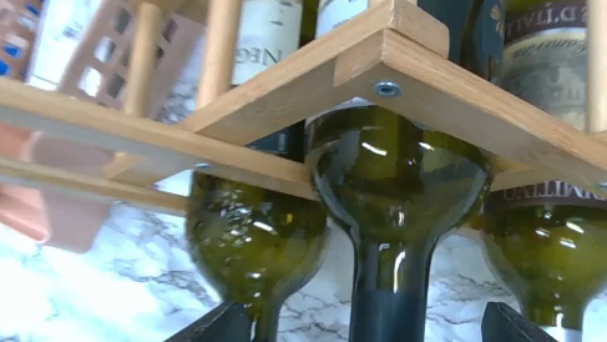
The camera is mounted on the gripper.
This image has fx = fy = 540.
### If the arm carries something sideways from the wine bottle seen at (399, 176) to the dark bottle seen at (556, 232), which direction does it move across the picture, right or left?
right

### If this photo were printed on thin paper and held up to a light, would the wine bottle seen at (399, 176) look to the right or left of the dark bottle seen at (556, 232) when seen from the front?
left

